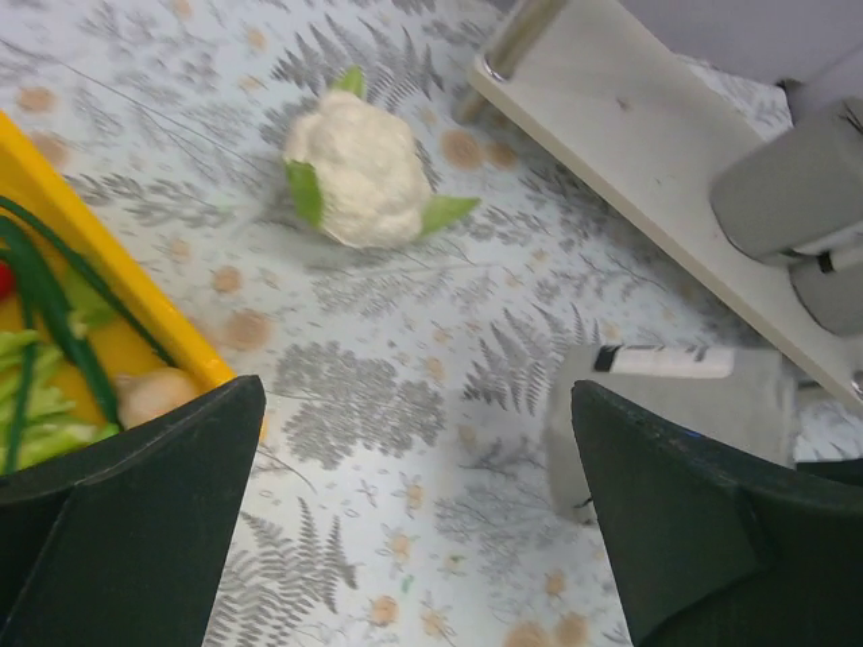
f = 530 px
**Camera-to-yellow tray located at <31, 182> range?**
approximately 29.0 cm

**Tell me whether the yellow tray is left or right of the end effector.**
left

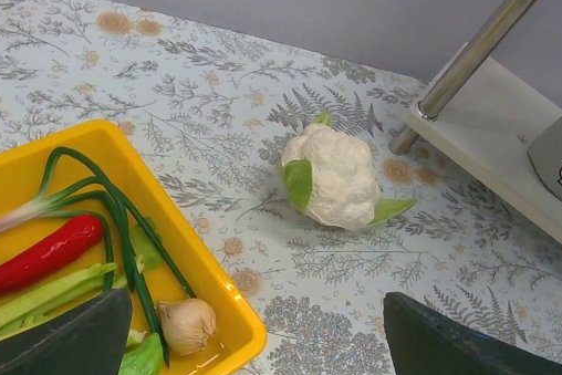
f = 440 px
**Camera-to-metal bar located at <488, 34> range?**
approximately 39.7 cm

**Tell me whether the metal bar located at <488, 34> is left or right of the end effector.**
right

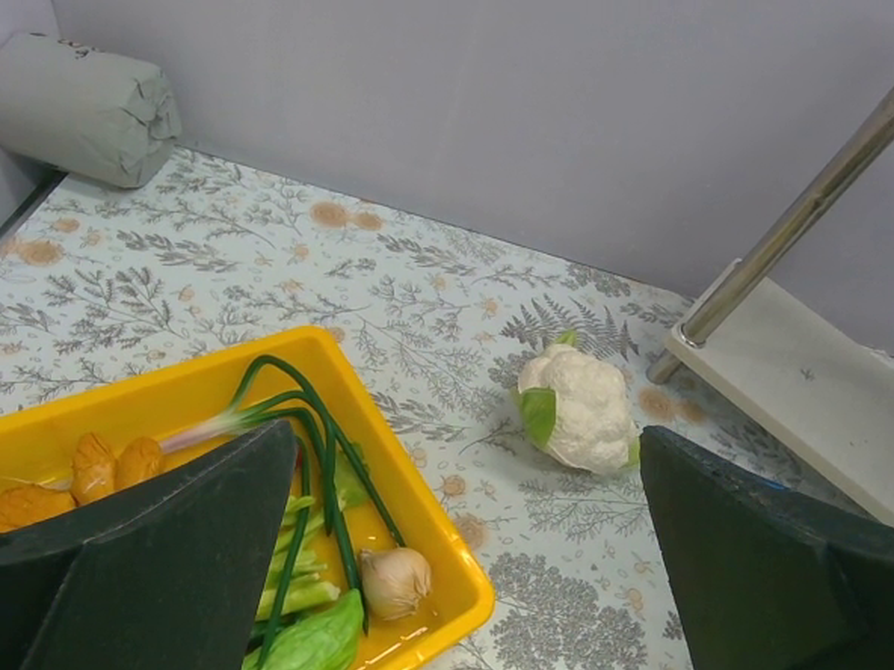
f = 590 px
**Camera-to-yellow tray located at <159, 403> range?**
approximately 39.3 cm

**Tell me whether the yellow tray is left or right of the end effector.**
left

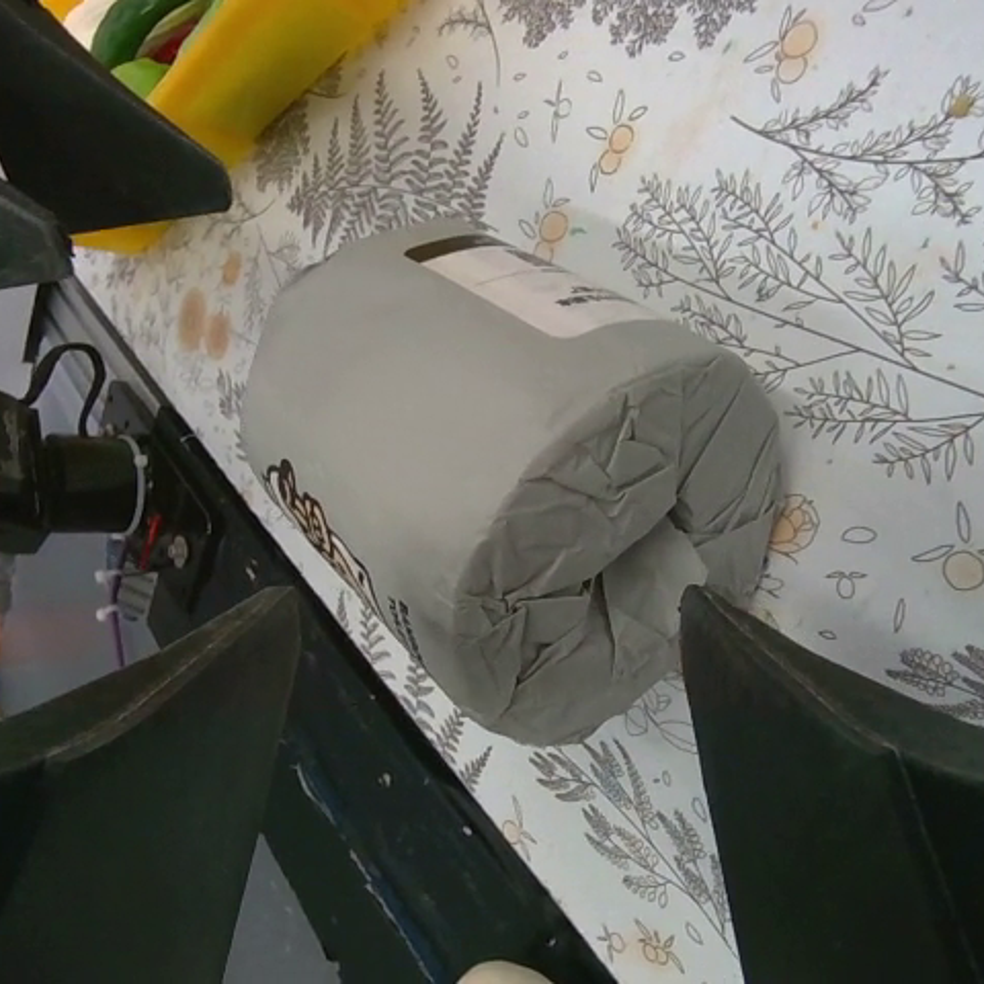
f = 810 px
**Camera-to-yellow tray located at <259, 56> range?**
approximately 36.2 cm

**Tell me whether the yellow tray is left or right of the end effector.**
left

